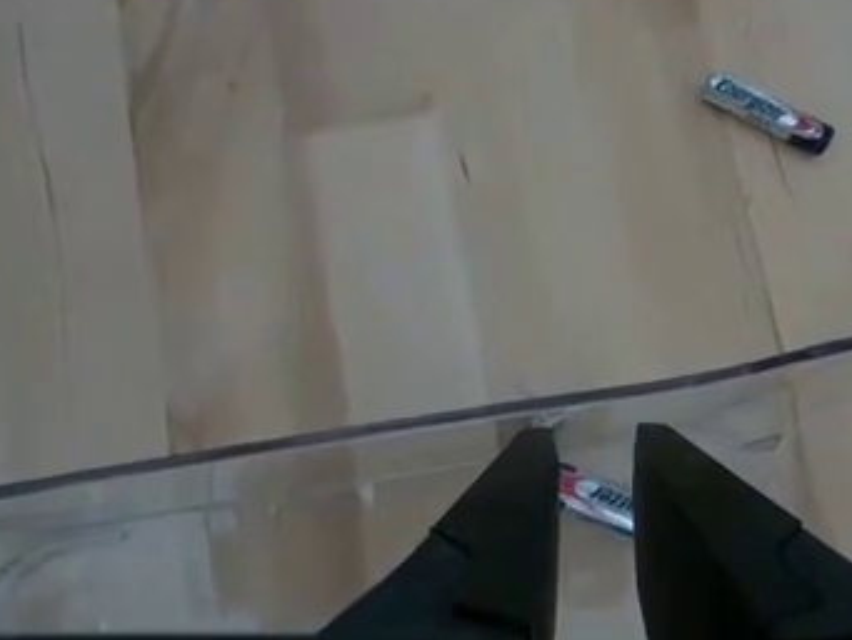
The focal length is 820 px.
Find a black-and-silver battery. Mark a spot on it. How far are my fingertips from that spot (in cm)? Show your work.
Where the fingertips would meet: pixel (581, 455), depth ~ 10.9 cm
Black-and-silver battery: pixel (733, 96), depth ~ 25.9 cm
Forward = object depth - fingertip depth = 25.9 - 10.9 = 15.0 cm
Right of the fingertips ~ 6.3 cm
Down from the fingertips ~ -8.9 cm
Distance = sqrt(forward**2 + right**2 + down**2) = sqrt(15.0**2 + 6.3**2 + (-8.9)**2) = 18.5 cm
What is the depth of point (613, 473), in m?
0.239
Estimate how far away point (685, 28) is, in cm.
26.9
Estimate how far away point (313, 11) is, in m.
0.259
